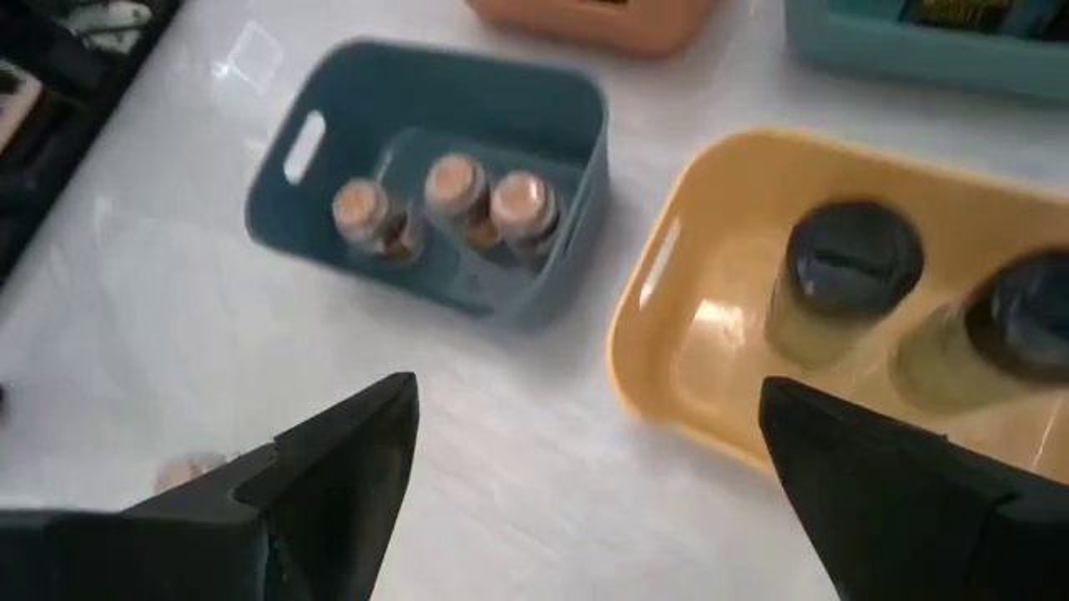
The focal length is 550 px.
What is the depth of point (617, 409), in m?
0.305
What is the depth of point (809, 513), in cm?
9.0
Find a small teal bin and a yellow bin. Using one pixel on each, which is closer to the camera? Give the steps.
Small teal bin: pixel (413, 102), depth ~ 37.3 cm
Yellow bin: pixel (692, 356), depth ~ 29.4 cm
Comparison: 29.4 < 37.3
Closer to the camera: yellow bin
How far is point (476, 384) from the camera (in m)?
0.333
